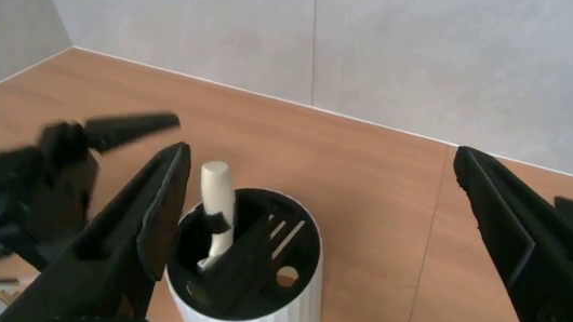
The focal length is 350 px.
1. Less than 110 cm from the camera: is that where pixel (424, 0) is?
yes
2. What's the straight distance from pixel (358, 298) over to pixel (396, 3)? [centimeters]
44.2 cm
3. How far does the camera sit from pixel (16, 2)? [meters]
0.862 m
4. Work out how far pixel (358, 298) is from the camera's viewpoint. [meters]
0.476 m
